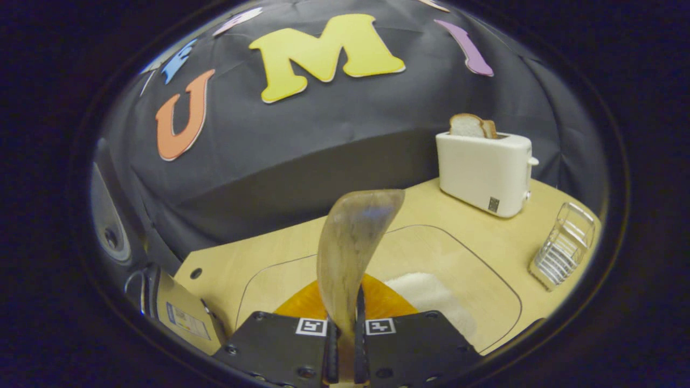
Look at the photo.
Operator: Report the depth difference of pixel (436,144) with respect to the rice near (426,296).
Robot: 7.3 inches
Operator: Which object, the wooden spoon near (350,243) or pixel (373,122), has more distance to the camera?
Robot: Pixel (373,122)
Operator: Where along the depth axis is the bench near (485,237), counting from the camera?
Robot: 8.9 inches
Operator: How far is pixel (273,97) away from the wooden spoon near (350,243)?
Robot: 16.9 inches
Operator: Pixel (404,89) is how far from the camera?
Robot: 11.8 inches
